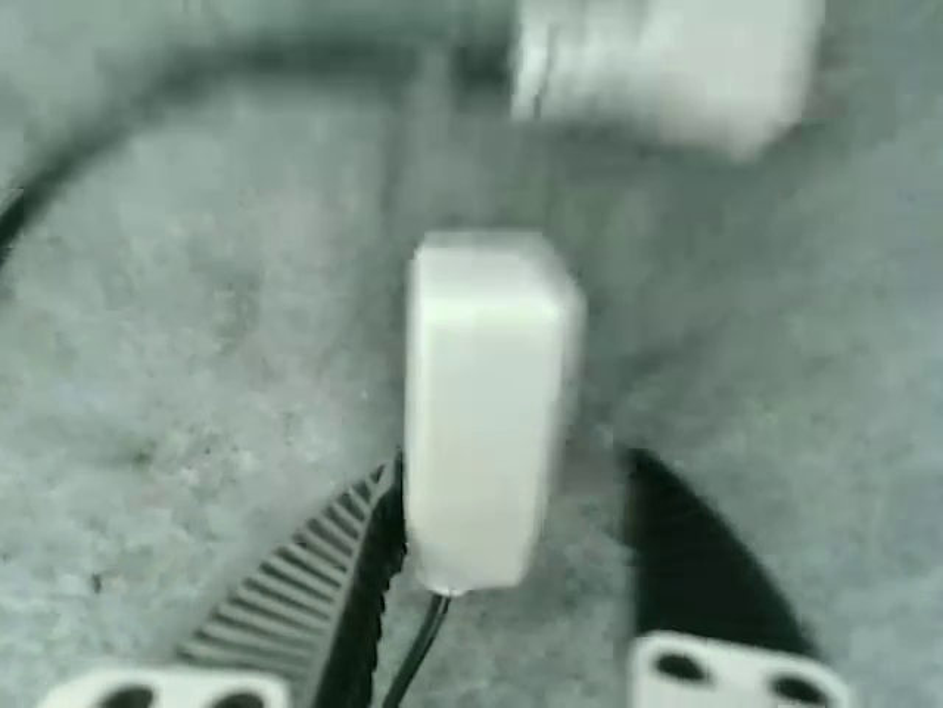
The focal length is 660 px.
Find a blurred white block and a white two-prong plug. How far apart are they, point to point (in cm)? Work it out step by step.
Blurred white block: pixel (671, 67), depth ≈ 10.4 cm
White two-prong plug: pixel (486, 406), depth ≈ 9.8 cm
Gap across the image ≈ 6.0 cm
Depth gap = 10.4 − 9.8 = 0.6 cm
Straight-line distance = √(gap across the image² + depth gap²) = √(6.0² + 0.6²) = 6.0 cm
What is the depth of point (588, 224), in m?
0.111
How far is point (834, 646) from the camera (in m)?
0.147
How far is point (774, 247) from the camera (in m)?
0.115
